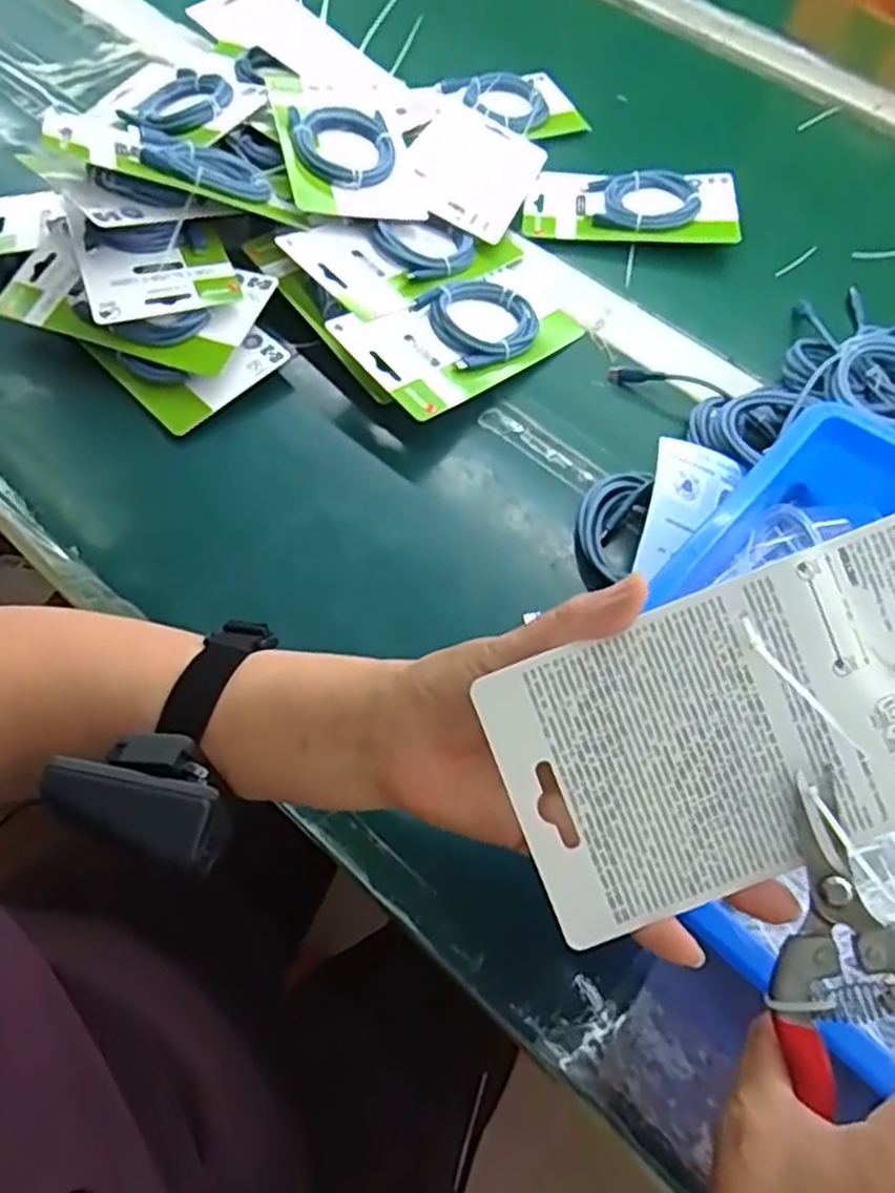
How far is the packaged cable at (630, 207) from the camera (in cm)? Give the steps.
Edges: (523, 206), (738, 210)
Actual size: about 18.6 cm
Apparent size = sqrt((738 - 523)^2 + (210 - 206)^2) = 215 px
Focal length: about 780 px
Distance from the camera = focal length * actual size / apparent size = 780 * 18.6 / 215 = 67.5 cm
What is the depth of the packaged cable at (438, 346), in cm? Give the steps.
Edges: (326, 321), (583, 334)
Actual size: about 18.7 cm
Apparent size = sqrt((583 - 326)^2 + (334 - 321)^2) = 257 px
Distance from the camera = focal length * actual size / apparent size = 780 * 18.7 / 257 = 56.8 cm
